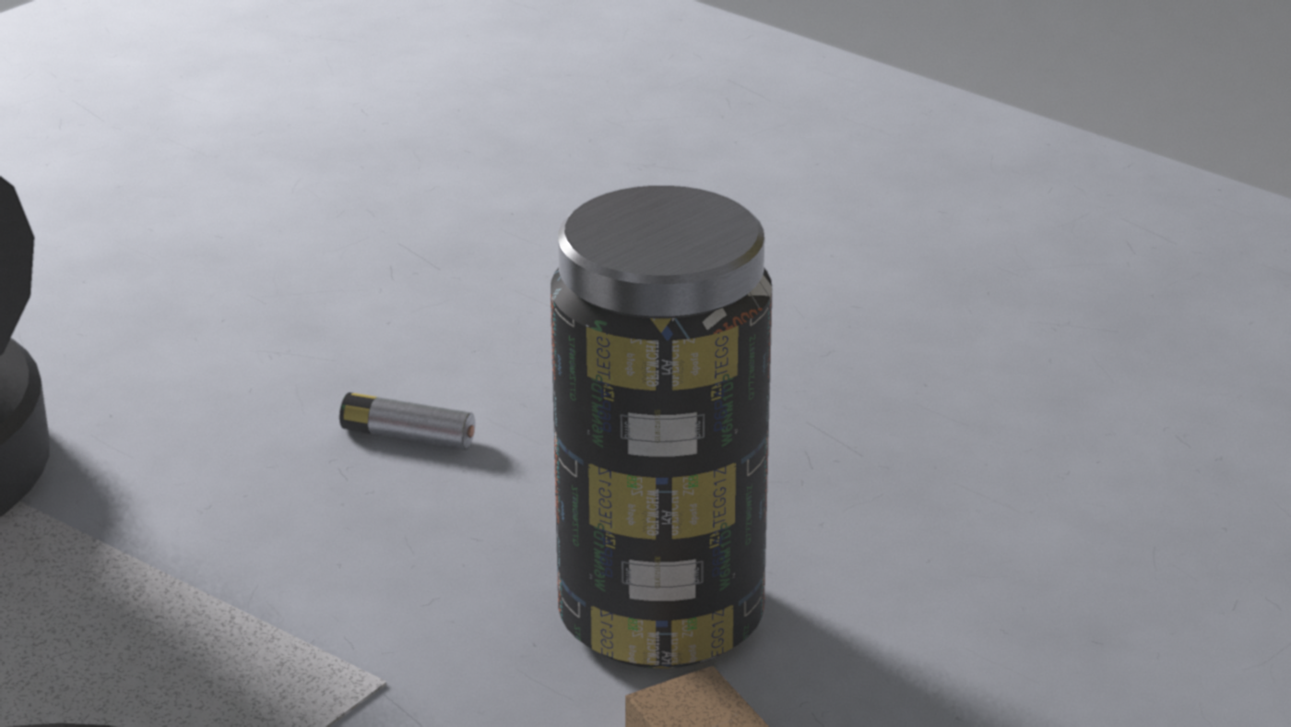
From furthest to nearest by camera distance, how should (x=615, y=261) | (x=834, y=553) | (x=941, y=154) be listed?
1. (x=941, y=154)
2. (x=834, y=553)
3. (x=615, y=261)

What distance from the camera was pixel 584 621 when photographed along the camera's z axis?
0.860m

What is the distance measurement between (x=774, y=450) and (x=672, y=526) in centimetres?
15.7

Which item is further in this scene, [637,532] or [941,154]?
[941,154]

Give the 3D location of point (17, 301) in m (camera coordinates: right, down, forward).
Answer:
(-0.220, -0.022, 0.916)

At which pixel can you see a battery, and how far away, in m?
(407,421), 0.977 m

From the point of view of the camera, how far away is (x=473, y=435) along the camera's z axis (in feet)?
3.212

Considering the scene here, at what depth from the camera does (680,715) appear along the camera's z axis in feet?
2.657

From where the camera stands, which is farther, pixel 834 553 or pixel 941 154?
pixel 941 154

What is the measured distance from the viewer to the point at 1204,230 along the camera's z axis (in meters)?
1.131

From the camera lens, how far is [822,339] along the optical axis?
3.445 feet

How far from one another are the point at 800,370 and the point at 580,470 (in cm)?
21.7

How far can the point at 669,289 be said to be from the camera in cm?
78.7

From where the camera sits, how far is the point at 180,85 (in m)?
1.263

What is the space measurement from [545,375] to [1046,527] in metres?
0.212

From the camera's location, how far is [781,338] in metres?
1.051

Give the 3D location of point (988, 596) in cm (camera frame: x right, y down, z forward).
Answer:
(11.8, 8.0, 89.8)

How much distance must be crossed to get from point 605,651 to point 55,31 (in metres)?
0.601
